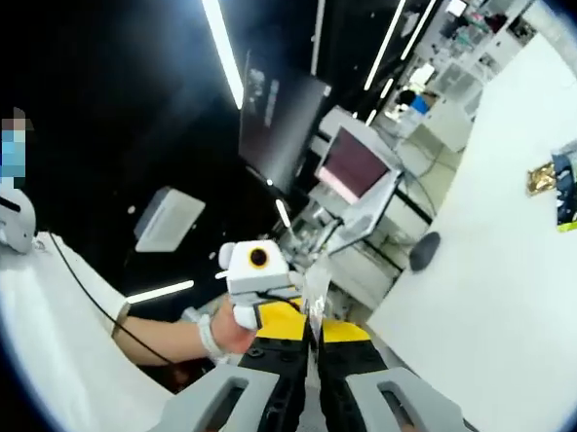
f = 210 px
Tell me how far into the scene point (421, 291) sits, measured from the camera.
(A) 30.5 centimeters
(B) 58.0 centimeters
A
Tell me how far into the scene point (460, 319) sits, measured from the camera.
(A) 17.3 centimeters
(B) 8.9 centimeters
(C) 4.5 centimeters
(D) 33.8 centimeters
A
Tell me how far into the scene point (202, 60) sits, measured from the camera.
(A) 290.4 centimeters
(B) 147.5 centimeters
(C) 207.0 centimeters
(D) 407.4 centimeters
B
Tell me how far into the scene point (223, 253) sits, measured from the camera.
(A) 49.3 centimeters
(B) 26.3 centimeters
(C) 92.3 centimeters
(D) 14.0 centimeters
B
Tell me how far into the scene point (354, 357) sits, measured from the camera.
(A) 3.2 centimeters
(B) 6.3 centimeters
B
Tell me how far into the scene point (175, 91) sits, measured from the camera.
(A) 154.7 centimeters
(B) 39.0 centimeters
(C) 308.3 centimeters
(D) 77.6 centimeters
A
